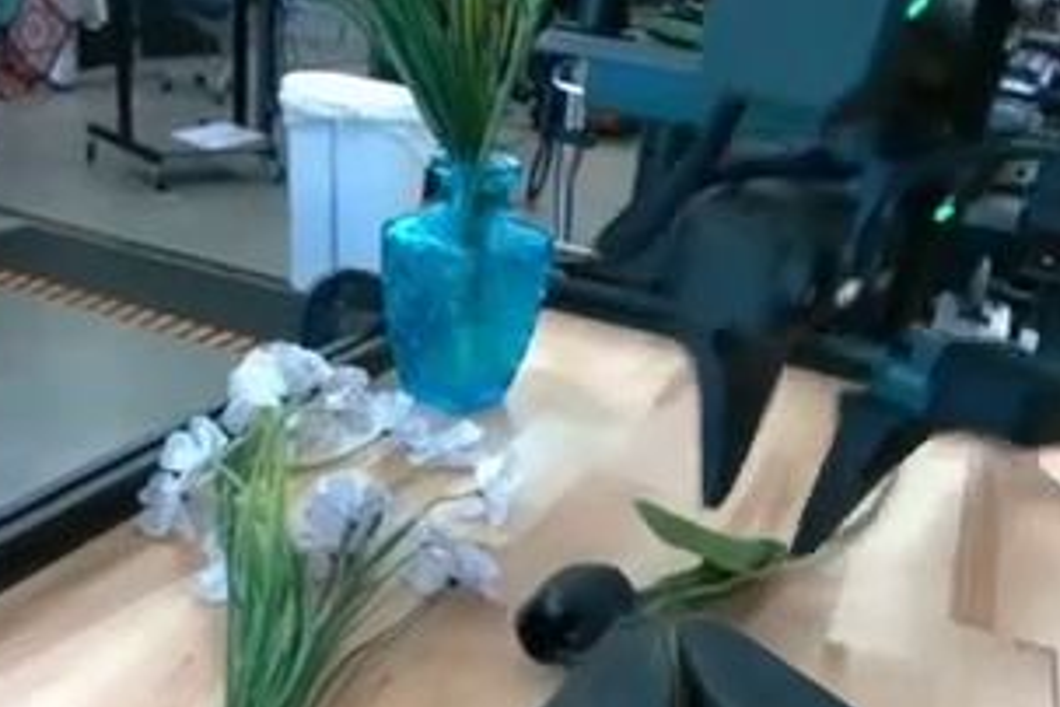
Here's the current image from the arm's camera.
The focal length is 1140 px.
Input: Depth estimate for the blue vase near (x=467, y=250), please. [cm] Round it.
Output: 56 centimetres
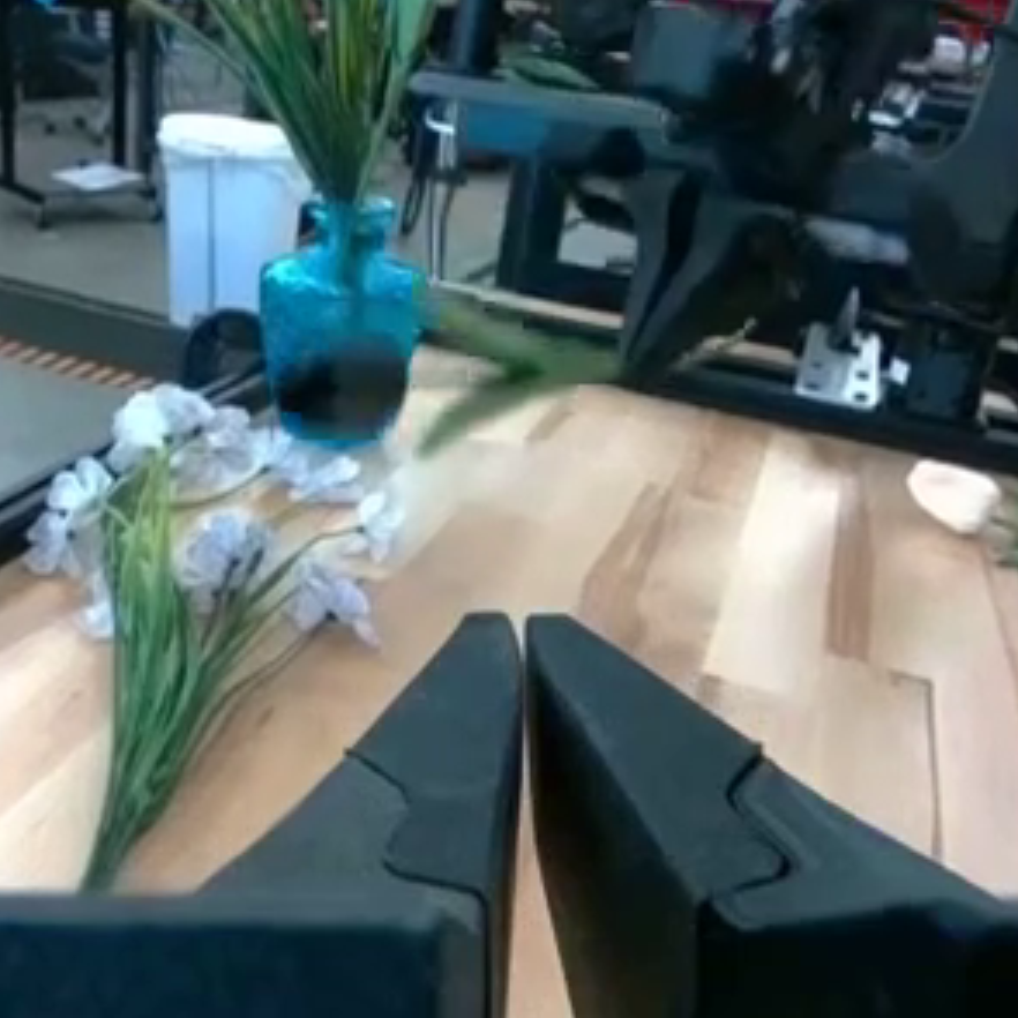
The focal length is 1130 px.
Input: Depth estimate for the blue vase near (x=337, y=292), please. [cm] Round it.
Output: 57 centimetres
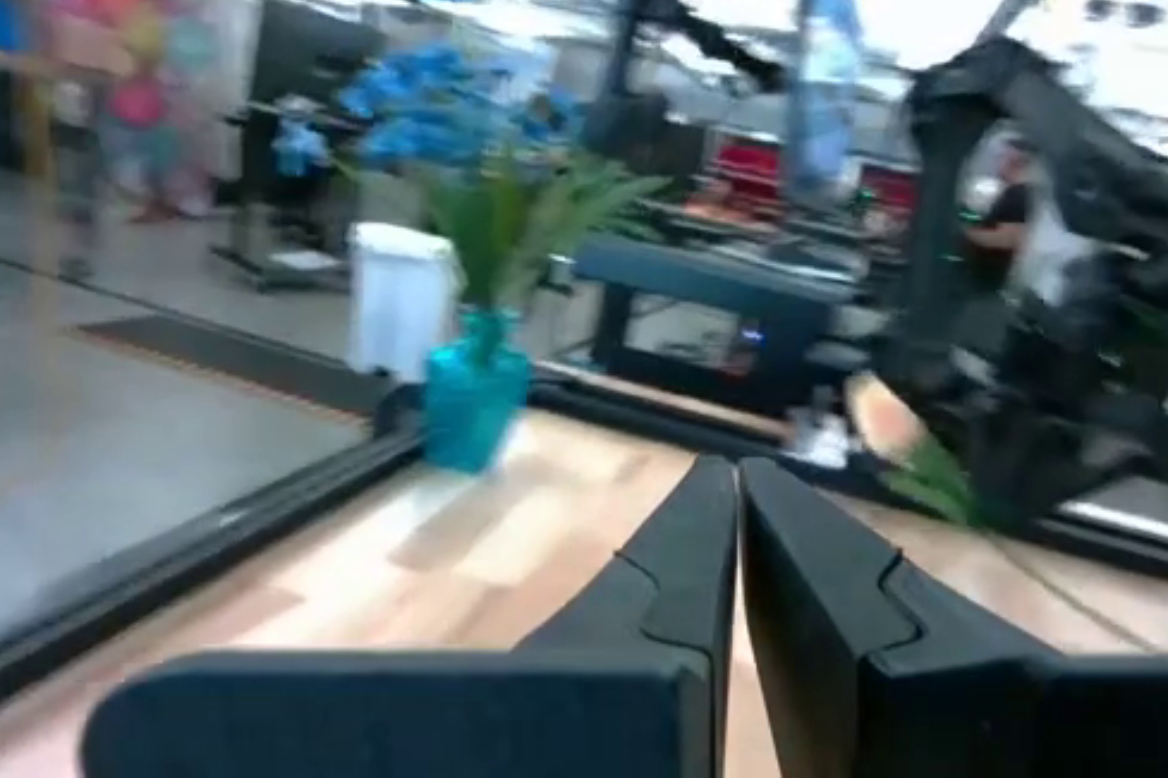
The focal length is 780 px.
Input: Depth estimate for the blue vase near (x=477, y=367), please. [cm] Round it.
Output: 60 centimetres
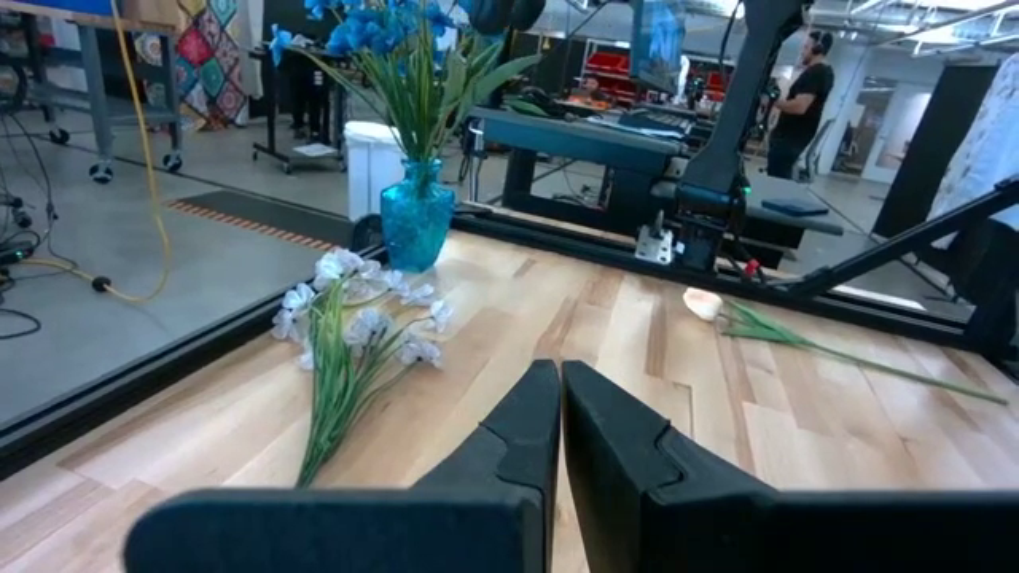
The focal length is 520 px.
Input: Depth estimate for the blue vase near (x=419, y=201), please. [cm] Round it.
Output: 58 centimetres
